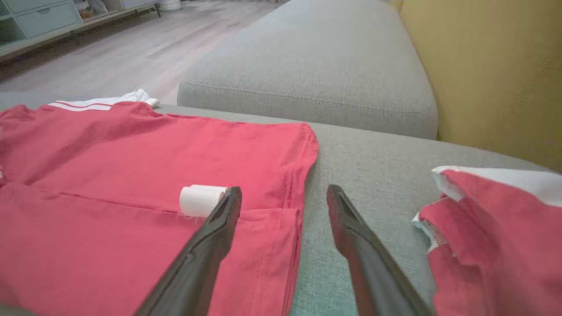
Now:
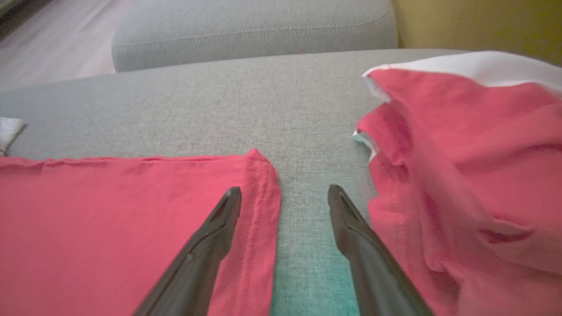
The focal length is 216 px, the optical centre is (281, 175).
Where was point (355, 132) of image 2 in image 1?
[416, 219]
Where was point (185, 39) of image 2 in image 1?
[249, 91]
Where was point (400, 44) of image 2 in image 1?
[438, 136]
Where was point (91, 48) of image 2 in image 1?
[152, 73]
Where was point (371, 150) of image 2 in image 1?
[431, 240]
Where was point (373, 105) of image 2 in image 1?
[430, 194]
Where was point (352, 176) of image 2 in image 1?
[410, 262]
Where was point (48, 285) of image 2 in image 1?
[87, 304]
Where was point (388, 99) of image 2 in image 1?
[457, 197]
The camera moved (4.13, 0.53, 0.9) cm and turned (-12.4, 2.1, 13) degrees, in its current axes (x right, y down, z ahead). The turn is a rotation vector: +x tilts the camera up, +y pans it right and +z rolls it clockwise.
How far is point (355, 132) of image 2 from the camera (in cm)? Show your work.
In image 1: (416, 219)
Lens distortion: small
Corrected for the turn = (416, 219) rotated by (12.4, -2.1, -13) degrees = (406, 142)
Parallax in x = 406 − 355 = 51 px
Pixels from centre = 406 − 281 = 125 px
Depth = (focal length × move right − pixels from centre × move ahead) / parallax = (216 × 4.13 − 125 × 0.9) / 51 = (892.08 − 112.5) / 51 = 779.58 / 51 = 15.3 cm
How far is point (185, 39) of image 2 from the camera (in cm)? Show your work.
In image 1: (249, 91)
Lens distortion: small
Corrected for the turn = (249, 91) rotated by (12.4, -2.1, -13) degrees = (211, 43)
Parallax in x = 211 − 185 = 26 px
Pixels from centre = 211 − 281 = -70 px
Depth = (focal length × move right − pixels from centre × move ahead) / parallax = (216 × 4.13 − (-70) × 0.9) / 26 = (892.08 − (-63)) / 26 = 955.08 / 26 = 36.7 cm
